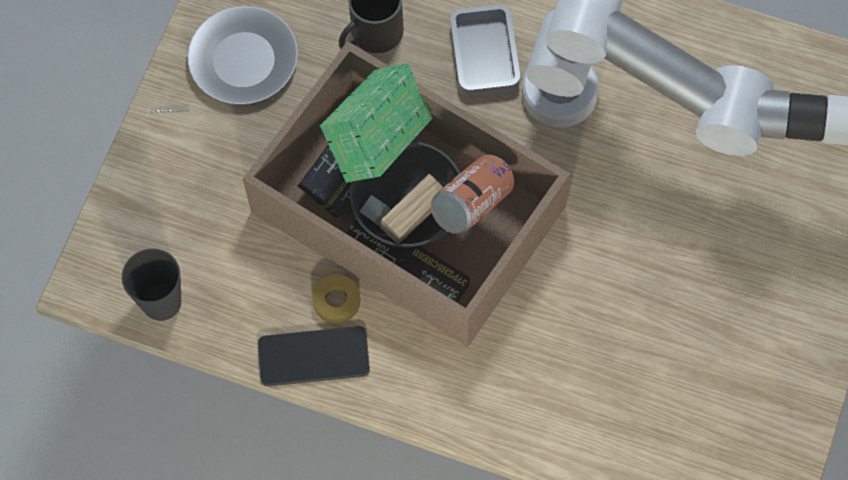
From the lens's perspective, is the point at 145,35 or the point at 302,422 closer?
the point at 302,422

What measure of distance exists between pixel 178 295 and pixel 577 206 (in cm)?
59.3

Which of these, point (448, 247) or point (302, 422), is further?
point (302, 422)

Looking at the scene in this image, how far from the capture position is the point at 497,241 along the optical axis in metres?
2.839

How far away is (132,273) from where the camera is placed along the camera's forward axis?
275.1cm

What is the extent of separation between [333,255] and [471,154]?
10.23 inches

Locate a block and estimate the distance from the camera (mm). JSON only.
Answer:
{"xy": [375, 210], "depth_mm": 2764}

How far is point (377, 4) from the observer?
2.976m

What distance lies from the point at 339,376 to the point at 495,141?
400 mm

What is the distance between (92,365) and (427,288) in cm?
98.5

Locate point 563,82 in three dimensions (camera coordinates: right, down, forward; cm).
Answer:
(19.8, -22.4, 278.4)

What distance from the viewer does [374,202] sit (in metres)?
2.769

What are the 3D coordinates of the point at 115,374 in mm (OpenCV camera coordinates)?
(-544, 237, 3454)

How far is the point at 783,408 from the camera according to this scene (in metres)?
2.740

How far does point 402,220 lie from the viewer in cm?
273.7

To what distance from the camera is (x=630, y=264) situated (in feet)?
9.268

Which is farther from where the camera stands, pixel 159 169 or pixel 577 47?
pixel 159 169

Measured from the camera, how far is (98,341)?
347.8 cm
